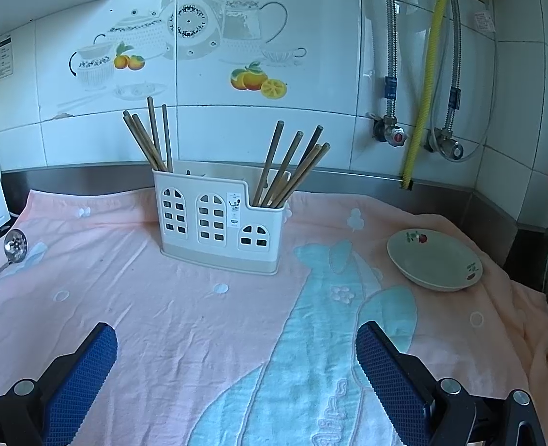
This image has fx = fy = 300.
Which one is closer up, the spot at (71,427) or the spot at (351,112)?
Answer:
The spot at (71,427)
Estimate how far from the lens the spot at (95,52) is.
Answer:
About 16.9 in
When you look at this photo, can you tell me which of the two, the spot at (223,296) or the spot at (135,243), is positioned farther away from the camera that took it?
Answer:
The spot at (135,243)
